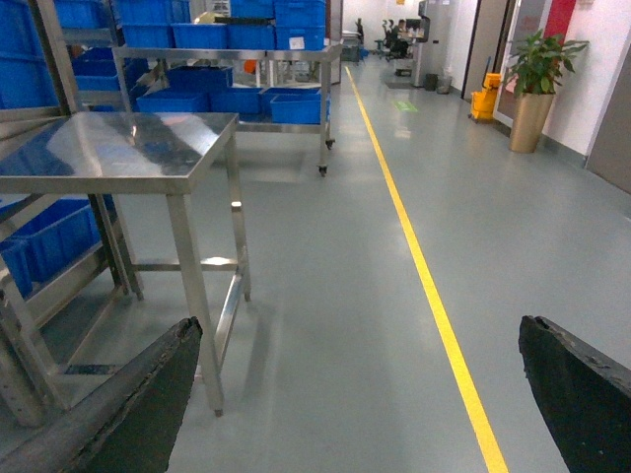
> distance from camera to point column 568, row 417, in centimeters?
8.4 cm
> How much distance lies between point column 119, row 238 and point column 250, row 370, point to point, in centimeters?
73.1 cm
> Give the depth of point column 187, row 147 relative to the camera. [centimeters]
100.0 cm
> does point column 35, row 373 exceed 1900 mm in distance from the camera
no
